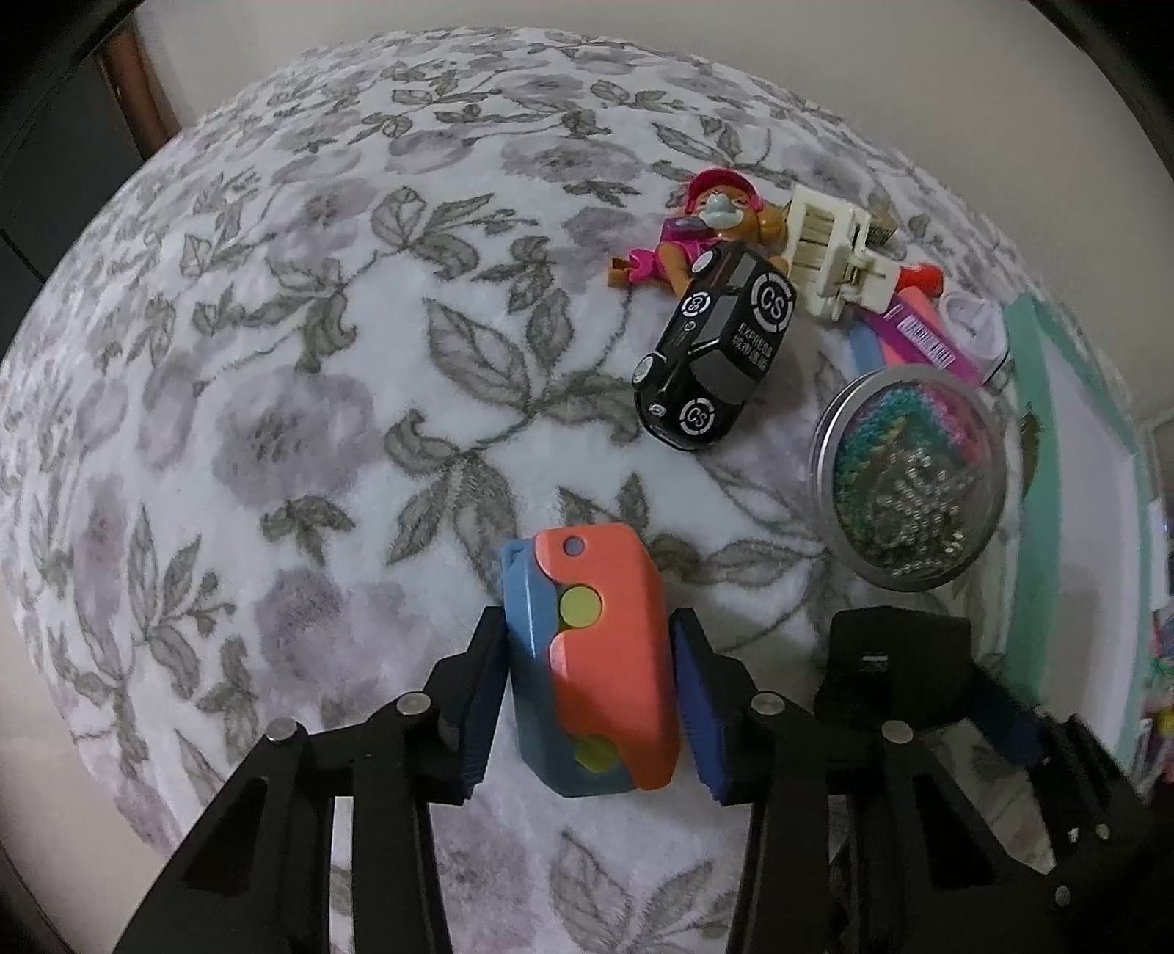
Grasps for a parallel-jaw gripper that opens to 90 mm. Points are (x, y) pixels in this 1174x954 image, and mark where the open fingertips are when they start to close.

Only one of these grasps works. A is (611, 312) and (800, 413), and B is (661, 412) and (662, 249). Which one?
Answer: A

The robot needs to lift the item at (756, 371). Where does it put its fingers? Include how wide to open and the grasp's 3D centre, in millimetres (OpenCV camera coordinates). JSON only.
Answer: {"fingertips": [[634, 318], [783, 400]], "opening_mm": 56, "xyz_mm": [41, -48, 138]}

